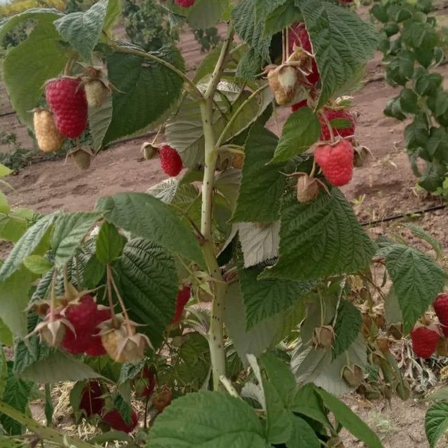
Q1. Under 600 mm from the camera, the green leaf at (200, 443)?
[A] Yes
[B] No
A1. A

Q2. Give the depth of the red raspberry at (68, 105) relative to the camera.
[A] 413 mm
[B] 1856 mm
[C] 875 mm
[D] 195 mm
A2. A

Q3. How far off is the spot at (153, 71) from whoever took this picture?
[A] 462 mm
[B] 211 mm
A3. A

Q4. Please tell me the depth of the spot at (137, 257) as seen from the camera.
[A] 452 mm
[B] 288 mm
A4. A

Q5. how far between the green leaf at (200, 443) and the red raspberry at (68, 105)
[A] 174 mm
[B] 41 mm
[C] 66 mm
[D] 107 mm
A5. A

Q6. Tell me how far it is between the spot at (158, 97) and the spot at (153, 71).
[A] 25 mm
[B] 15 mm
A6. B

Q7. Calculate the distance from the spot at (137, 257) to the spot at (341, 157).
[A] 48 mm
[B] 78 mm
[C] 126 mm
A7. C

